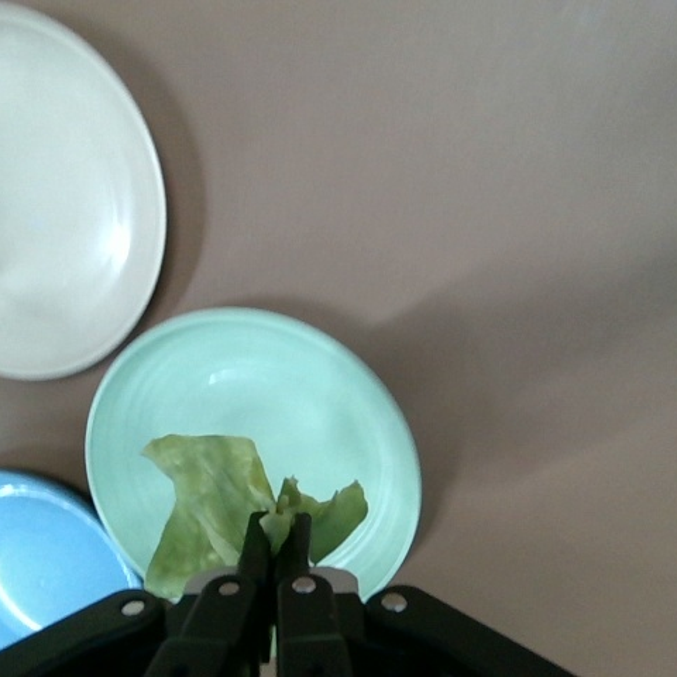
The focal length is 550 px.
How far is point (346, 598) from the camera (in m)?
0.12
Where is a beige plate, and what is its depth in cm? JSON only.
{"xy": [3, 184], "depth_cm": 31.1}
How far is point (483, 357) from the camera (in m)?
0.28
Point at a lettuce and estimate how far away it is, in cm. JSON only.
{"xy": [215, 508], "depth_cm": 16.5}
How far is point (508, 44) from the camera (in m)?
0.25
